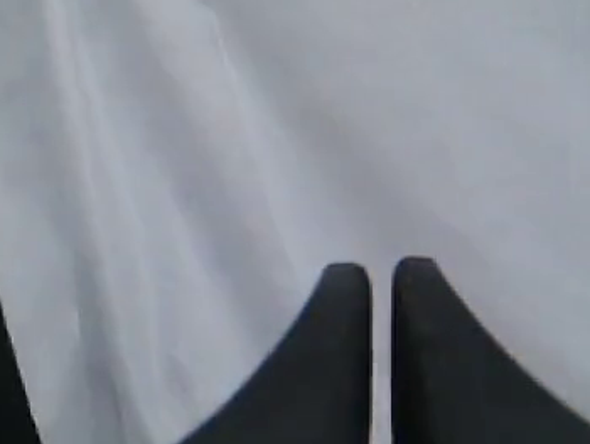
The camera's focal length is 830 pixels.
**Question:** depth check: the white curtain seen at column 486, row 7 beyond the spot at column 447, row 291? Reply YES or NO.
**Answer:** YES

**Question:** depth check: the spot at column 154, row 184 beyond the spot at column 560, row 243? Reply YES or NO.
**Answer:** YES

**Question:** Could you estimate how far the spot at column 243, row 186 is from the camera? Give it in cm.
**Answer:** 78.5 cm

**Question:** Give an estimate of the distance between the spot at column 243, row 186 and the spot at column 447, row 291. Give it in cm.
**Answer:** 68.7 cm

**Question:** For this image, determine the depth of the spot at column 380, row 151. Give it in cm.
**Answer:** 74.9 cm

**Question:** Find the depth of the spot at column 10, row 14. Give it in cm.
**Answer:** 75.3 cm

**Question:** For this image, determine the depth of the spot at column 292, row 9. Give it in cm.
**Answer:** 73.9 cm

